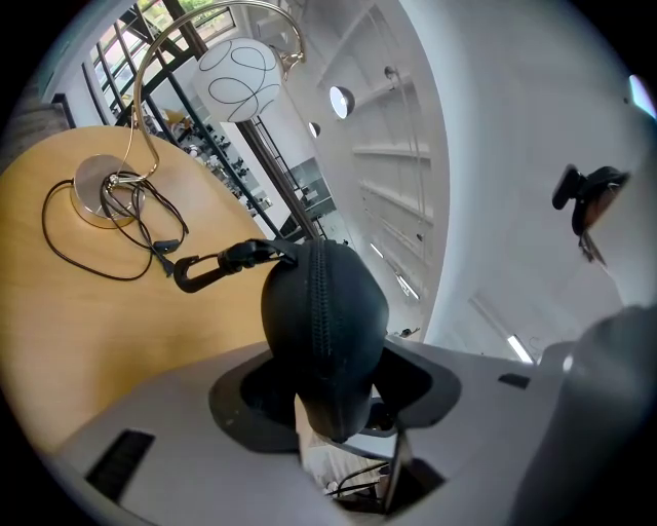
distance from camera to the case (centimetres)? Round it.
5 cm
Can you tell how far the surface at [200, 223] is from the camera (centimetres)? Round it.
36 cm
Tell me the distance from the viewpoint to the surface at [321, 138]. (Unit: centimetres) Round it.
451 cm
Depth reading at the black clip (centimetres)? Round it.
28 cm
